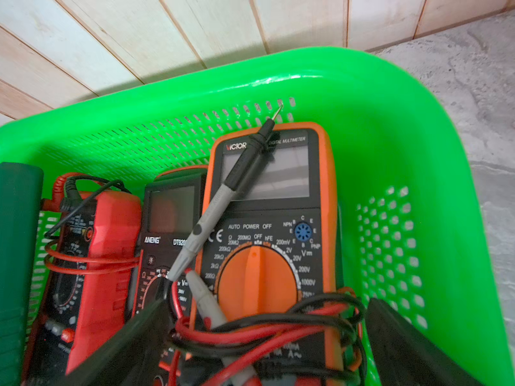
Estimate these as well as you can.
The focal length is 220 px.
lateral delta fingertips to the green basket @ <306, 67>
1.9 cm to the right
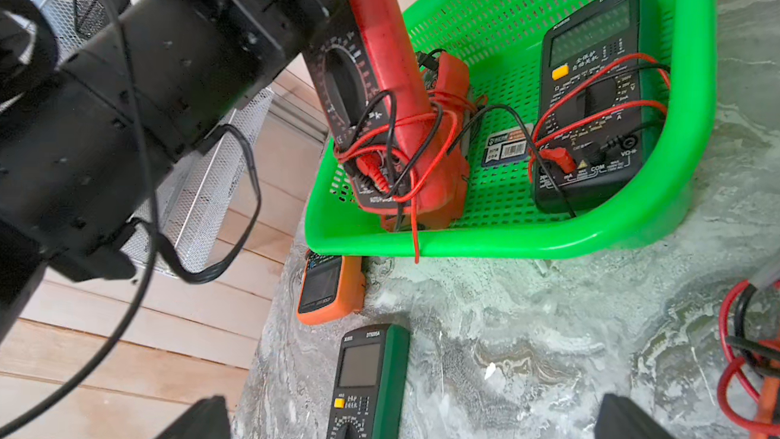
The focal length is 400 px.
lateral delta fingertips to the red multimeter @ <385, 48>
1.9 cm to the left
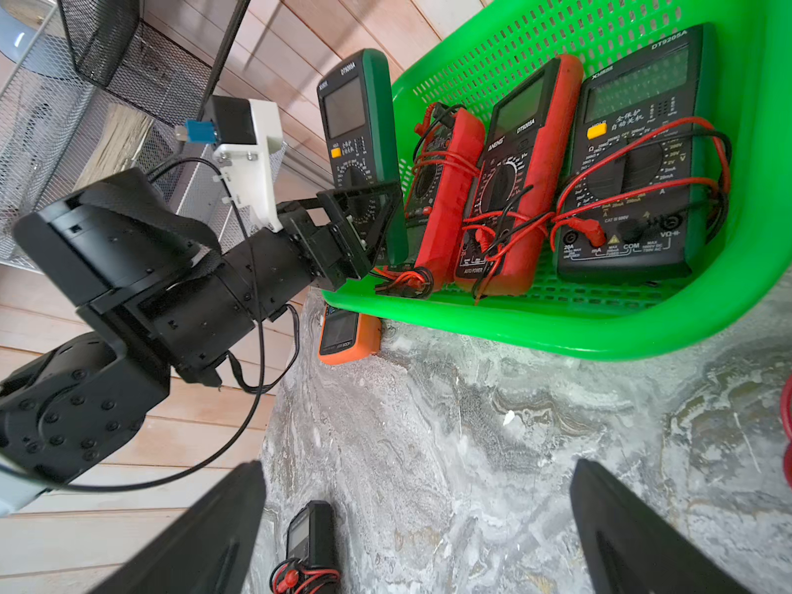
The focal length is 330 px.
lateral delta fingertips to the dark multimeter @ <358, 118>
4.8 cm to the left
